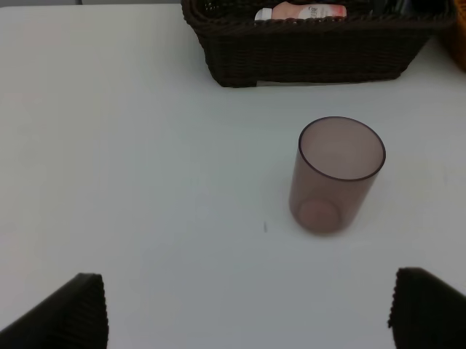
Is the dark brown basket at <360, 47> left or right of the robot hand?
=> right
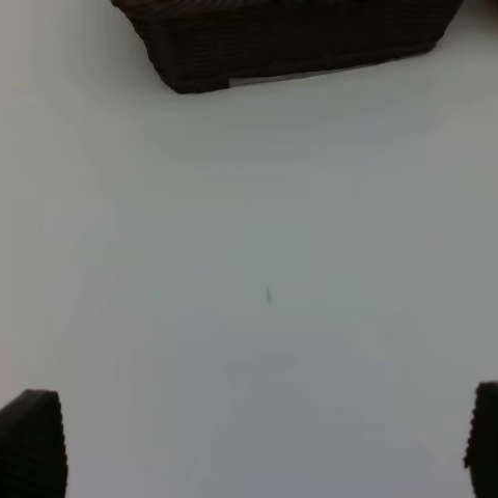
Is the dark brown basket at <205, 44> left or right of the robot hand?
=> left
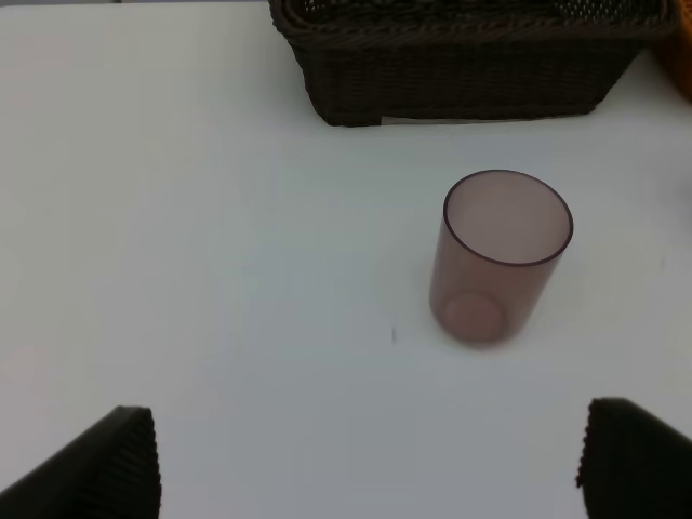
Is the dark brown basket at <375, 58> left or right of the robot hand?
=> right
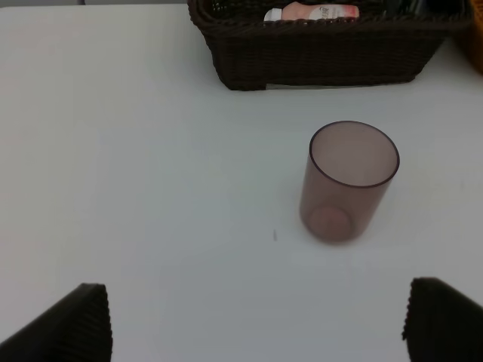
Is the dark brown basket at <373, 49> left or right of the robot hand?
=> right
